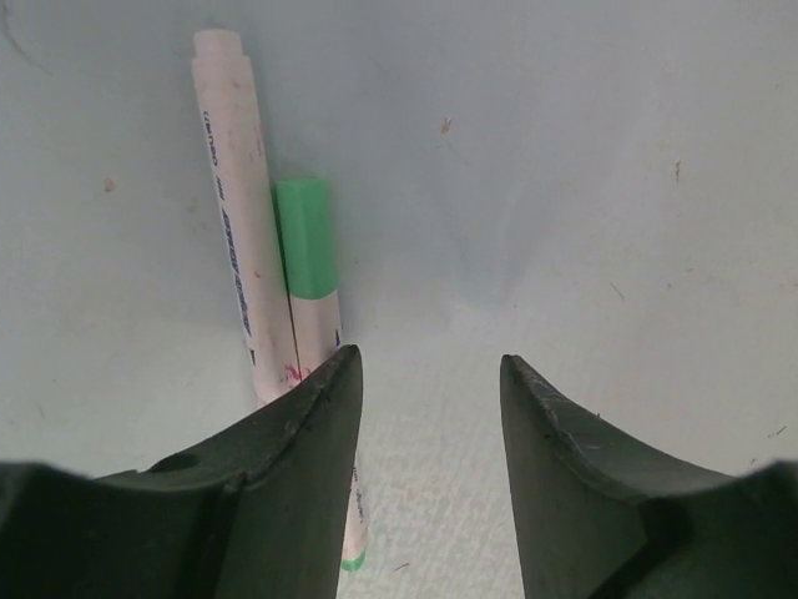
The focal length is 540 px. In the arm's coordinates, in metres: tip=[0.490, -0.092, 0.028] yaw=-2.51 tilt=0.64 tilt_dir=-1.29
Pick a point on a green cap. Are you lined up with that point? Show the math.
Green cap: pixel (303, 215)
Spot straight below the gripper: (416, 348)
Offset right in the picture ≈ -0.031 m
Offset up in the picture ≈ 0.042 m
Picture right, in the arm's axes = (cos(yaw), sin(yaw)) = (cos(-2.51), sin(-2.51)) = (-0.807, -0.590)
Picture up, in the arm's axes = (-sin(yaw), cos(yaw)) = (0.590, -0.807)
Move = offset right × picture right + offset up × picture up = -0.031 × (-0.807, -0.590) + 0.042 × (0.590, -0.807) = (0.050, -0.016) m
New position = tip + move = (0.490, -0.092) + (0.050, -0.016) = (0.540, -0.108) m
Length of the move = √(0.050² + (-0.016)²) = 0.052 m
Lined up (within 0.02 m)? 0.052 ≥ 0.02, so no
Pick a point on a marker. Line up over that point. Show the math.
Marker: pixel (222, 71)
Spot straight below the gripper: (416, 348)
Offset right in the picture ≈ -0.047 m
Offset up in the picture ≈ 0.076 m
Picture right, in the arm's axes = (cos(yaw), sin(yaw)) = (cos(-2.51), sin(-2.51)) = (-0.807, -0.590)
Picture up, in the arm's axes = (-sin(yaw), cos(yaw)) = (0.590, -0.807)
Move = offset right × picture right + offset up × picture up = -0.047 × (-0.807, -0.590) + 0.076 × (0.590, -0.807) = (0.083, -0.034) m
New position = tip + move = (0.490, -0.092) + (0.083, -0.034) = (0.573, -0.126) m
Length of the move = √(0.083² + (-0.034)²) = 0.090 m
Lined up already (within 0.02 m)? 0.090 ≥ 0.02, so no
